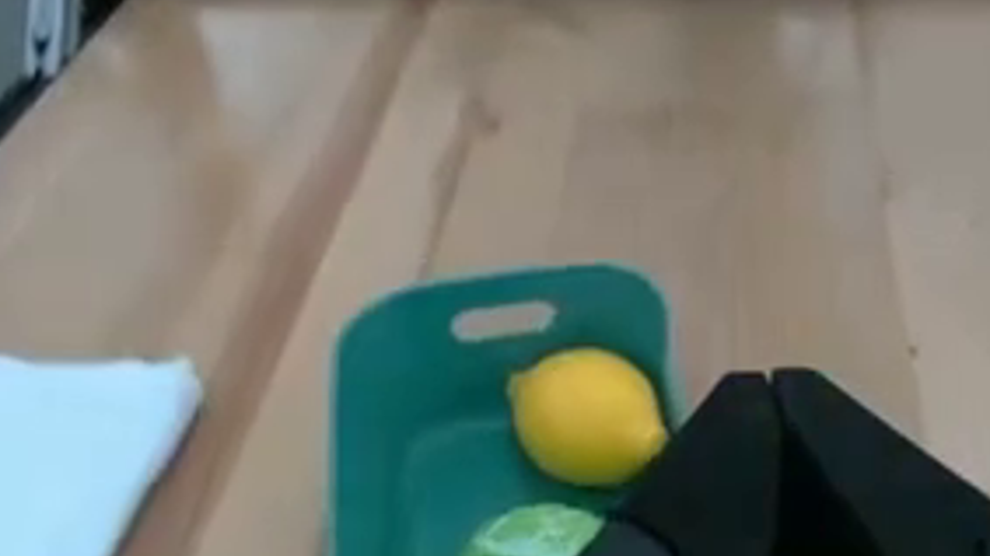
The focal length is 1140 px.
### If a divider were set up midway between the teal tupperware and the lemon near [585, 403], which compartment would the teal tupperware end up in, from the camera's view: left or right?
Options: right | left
left

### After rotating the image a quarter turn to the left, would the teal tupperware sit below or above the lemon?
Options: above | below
below

